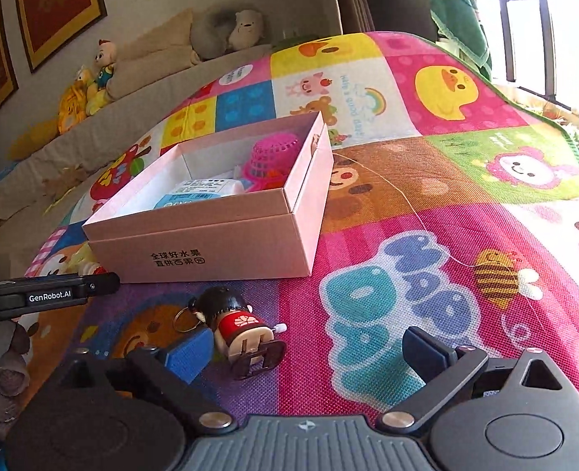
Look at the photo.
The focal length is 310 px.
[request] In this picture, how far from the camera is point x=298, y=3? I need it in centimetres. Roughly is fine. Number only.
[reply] 106
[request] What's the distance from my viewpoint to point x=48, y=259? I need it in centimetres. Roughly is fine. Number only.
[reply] 38
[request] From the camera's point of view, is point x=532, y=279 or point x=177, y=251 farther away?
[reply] point x=177, y=251
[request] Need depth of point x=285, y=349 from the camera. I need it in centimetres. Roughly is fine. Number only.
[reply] 16
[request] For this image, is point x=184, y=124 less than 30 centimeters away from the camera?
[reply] No.
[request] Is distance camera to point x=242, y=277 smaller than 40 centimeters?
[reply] Yes.
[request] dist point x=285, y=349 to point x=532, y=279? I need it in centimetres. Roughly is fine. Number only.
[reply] 16
